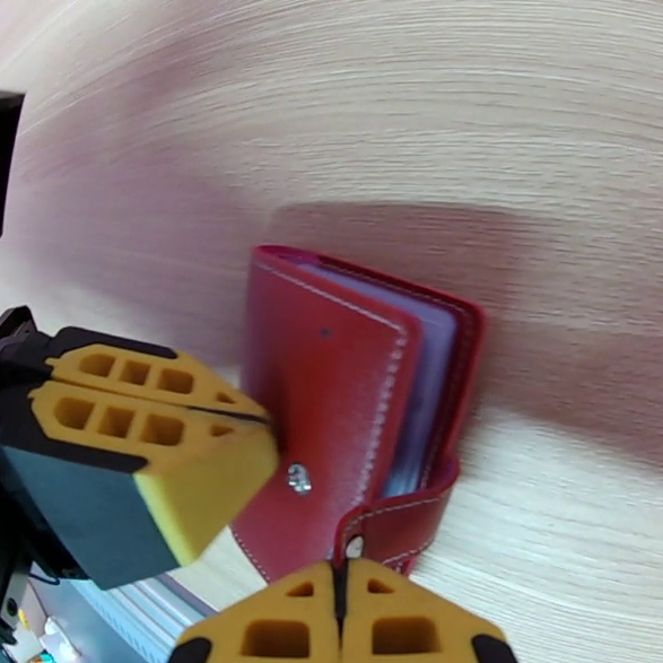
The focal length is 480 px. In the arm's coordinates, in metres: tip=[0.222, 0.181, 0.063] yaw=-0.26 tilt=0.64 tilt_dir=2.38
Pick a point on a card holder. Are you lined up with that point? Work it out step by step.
Card holder: at (342, 352)
Going straight down, the gripper lands at: (387, 543)
Offset right in the image ≈ -0.019 m
Offset up in the image ≈ 0.043 m
Image right, in the arm's axes = (cos(yaw), sin(yaw)) = (cos(-0.26), sin(-0.26)) = (0.966, -0.257)
Image up, in the arm's axes = (-sin(yaw), cos(yaw)) = (0.257, 0.966)
Move = offset right * image right + offset up * image up = -0.019 * (0.966, -0.257) + 0.043 * (0.257, 0.966) = (-0.007, 0.046) m
Target = tip + move = (0.222, 0.181) + (-0.007, 0.046) = (0.215, 0.227) m
Length of the move = sqrt((-0.007)^2 + 0.046^2) = 0.047 m
Lined up (within 0.02 m)? 0.047 >= 0.02, so no
